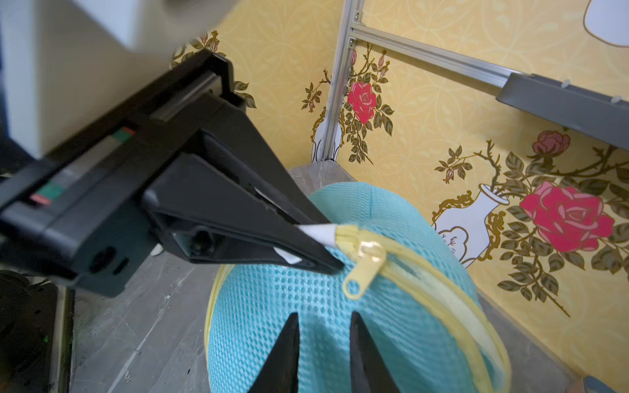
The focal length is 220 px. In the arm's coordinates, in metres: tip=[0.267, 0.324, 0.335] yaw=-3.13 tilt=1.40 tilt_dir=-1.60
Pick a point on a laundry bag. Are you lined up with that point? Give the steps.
Laundry bag: pixel (437, 341)
Spot straight below the gripper: (321, 327)
Gap right in the image ≈ 0.044 m
Gap up in the image ≈ -0.008 m
Image right, in the arm's axes = (cos(yaw), sin(yaw)) = (cos(-3.13), sin(-3.13)) = (-1.000, -0.012)
Image up, in the arm's axes = (-sin(yaw), cos(yaw)) = (0.012, -1.000)
Move = gap right × image right + gap up × image up = 0.044 × (-1.000, -0.012) + (-0.008) × (0.012, -1.000) = (-0.044, 0.007) m
New position = tip + move = (0.267, 0.324) + (-0.044, 0.007) = (0.223, 0.331) m
Distance to move = √((-0.044)² + 0.007²) = 0.045 m
Lined up (within 0.02 m)? 0.045 ≥ 0.02, so no
